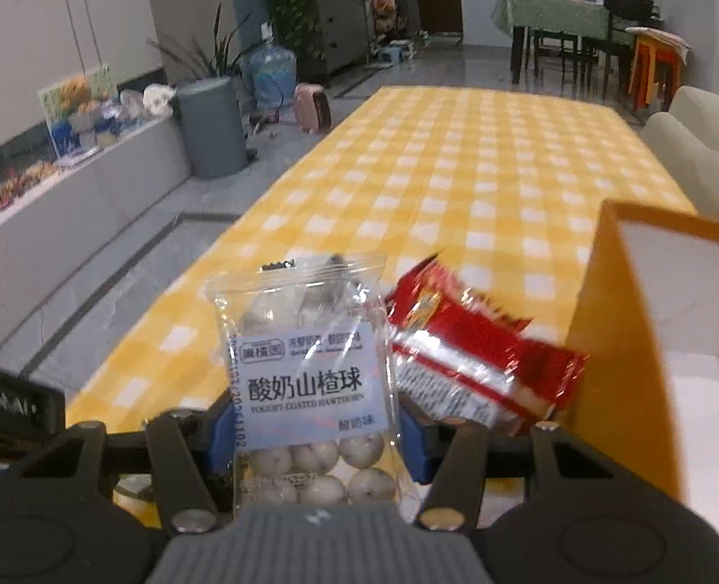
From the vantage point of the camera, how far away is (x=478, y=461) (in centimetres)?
7.6

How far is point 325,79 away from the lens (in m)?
2.919

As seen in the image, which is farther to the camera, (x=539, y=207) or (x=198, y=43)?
(x=198, y=43)

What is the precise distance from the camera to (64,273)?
1.184 m

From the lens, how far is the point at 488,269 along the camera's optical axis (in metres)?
0.362

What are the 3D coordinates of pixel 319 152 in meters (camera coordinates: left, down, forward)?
(0.059, -0.216, 0.628)

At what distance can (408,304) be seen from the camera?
0.260m

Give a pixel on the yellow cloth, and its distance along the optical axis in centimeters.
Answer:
(467, 167), 54.1 centimeters

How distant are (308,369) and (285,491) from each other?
0.037 metres

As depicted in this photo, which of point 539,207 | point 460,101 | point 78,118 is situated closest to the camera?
point 539,207

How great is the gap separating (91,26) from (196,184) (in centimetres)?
90.0

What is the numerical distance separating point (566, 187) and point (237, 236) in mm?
406

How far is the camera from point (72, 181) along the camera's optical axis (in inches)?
45.45

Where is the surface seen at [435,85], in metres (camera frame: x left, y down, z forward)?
(-0.591, -1.523, 2.834)

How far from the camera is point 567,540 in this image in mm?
49

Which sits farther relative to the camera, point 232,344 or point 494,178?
point 494,178

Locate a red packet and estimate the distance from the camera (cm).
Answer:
(473, 365), 22.2 cm

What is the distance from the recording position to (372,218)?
44.6 centimetres

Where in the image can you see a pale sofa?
[710,144]

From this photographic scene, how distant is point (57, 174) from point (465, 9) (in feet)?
15.652
